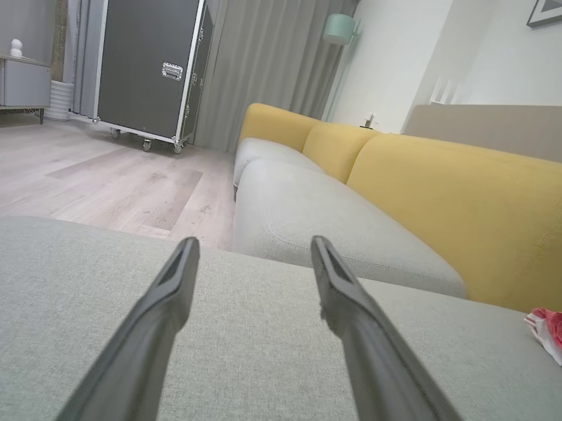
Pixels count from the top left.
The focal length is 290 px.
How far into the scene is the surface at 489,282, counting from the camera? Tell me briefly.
Somewhere near 75.0 cm.
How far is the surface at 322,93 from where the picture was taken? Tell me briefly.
About 358.8 cm from the camera.
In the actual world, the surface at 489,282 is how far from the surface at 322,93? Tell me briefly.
roughly 325.7 cm
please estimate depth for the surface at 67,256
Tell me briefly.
29.0 cm, roughly.
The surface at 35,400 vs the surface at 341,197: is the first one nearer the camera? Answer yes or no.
yes
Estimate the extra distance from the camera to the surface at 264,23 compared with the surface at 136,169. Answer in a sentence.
The gap is 138.0 cm.
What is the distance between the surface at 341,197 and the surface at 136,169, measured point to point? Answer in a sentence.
That's roughly 141.6 cm.
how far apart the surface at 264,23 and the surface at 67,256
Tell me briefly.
Just about 363.3 cm.
